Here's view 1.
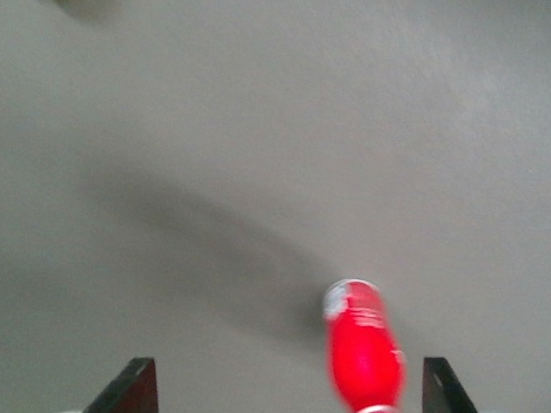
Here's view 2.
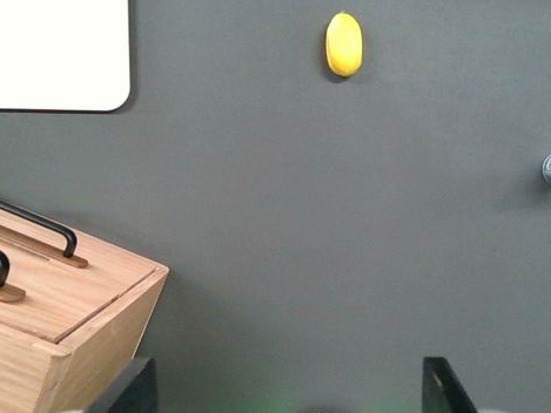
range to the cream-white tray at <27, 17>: 63.9 cm
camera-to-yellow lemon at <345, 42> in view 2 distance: 59.7 cm
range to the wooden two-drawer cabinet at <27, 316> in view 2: 39.2 cm
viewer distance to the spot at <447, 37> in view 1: 34.9 cm
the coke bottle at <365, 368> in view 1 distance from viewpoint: 27.8 cm
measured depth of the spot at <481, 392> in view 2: 69.4 cm
